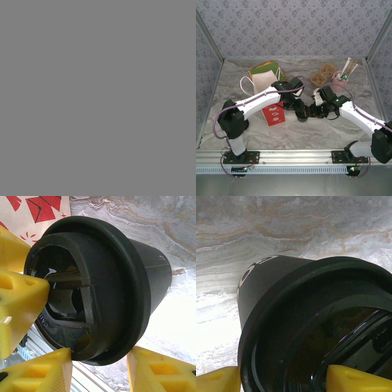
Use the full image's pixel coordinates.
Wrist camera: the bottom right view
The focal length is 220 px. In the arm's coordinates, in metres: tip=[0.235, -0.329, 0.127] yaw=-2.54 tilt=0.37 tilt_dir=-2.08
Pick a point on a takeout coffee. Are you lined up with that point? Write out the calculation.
Takeout coffee: pixel (322, 328)
Where the gripper would land: (282, 378)
Offset right in the image ≈ 0.014 m
Offset up in the image ≈ 0.023 m
Image right, in the arm's axes = (cos(yaw), sin(yaw)) = (cos(-2.54), sin(-2.54)) = (-0.824, -0.566)
Image up, in the arm's axes = (-sin(yaw), cos(yaw)) = (0.566, -0.824)
Move = offset right × image right + offset up × image up = 0.014 × (-0.824, -0.566) + 0.023 × (0.566, -0.824) = (0.001, -0.027) m
New position = tip + move = (0.235, -0.329) + (0.001, -0.027) = (0.236, -0.356) m
Distance to move = √(0.001² + (-0.027)²) = 0.027 m
Lined up (within 0.02 m)? 0.027 ≥ 0.02, so no
